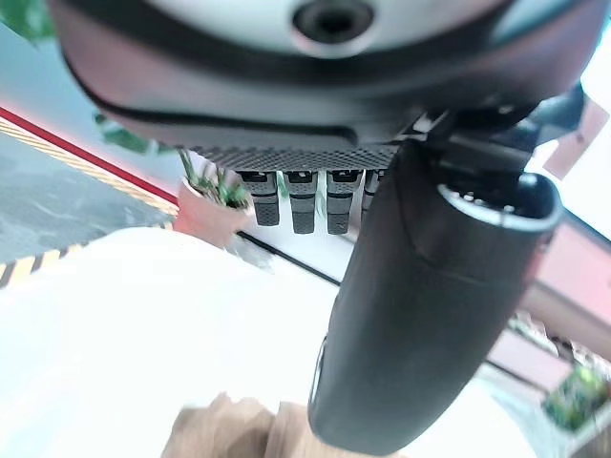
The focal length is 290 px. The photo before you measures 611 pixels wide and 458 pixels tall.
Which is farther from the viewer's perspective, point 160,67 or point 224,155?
point 224,155

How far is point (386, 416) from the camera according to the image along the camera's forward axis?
0.092 meters

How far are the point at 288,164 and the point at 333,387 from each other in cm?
7.5

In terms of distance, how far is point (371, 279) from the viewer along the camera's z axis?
0.071 meters

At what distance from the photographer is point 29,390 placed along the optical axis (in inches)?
6.41

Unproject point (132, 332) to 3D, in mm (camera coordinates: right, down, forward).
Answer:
(-151, 74, 234)

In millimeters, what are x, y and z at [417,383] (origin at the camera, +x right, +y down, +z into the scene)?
(26, 38, 77)

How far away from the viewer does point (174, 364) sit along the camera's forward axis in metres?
0.242

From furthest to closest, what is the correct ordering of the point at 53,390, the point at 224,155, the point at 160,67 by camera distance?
the point at 53,390
the point at 224,155
the point at 160,67

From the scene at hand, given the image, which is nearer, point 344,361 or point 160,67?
point 160,67

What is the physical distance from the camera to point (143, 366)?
228 millimetres

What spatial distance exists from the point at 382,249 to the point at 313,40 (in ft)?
0.141

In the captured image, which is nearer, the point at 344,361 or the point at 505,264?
the point at 505,264

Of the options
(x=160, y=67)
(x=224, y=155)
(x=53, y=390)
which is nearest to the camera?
(x=160, y=67)

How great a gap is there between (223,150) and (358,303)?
5.2 cm

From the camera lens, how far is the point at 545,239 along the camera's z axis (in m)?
0.058

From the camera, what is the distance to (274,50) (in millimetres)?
46

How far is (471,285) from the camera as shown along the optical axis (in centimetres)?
5.7

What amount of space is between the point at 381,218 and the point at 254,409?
0.175 metres

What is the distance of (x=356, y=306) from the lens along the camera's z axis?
0.256 feet

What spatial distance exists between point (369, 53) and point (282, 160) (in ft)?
0.142

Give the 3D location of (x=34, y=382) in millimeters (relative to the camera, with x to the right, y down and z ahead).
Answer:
(-167, 83, 167)

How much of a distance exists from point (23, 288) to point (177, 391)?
13.2cm
